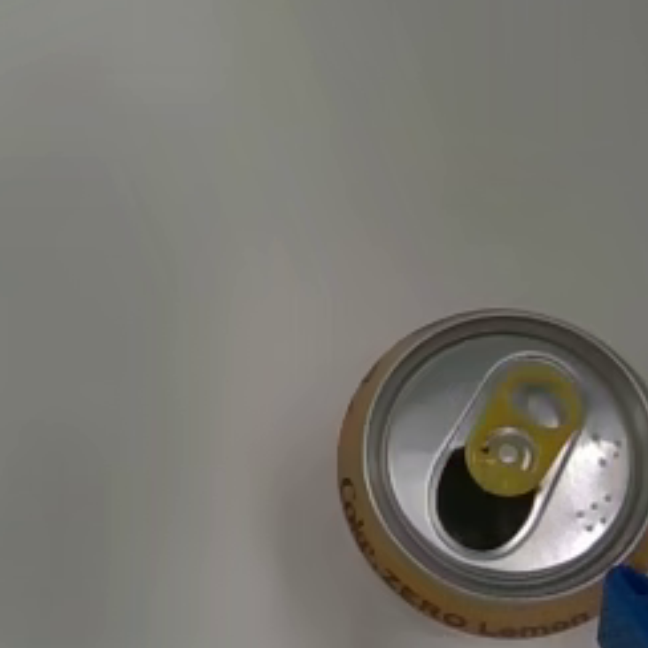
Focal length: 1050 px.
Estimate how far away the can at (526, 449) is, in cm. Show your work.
Physical size ≈ 6.2 cm
Edge pixels: (386, 583), (621, 360)
Size in the image = sqrt((621 - 386)^2 + (583 - 360)^2) = 324 px
Distance = focal length * physical size / size in the image = 1050 * 6.2 / 324 = 20.1 cm
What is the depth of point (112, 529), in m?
0.330
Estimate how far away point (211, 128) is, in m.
0.370
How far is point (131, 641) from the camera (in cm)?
31.8
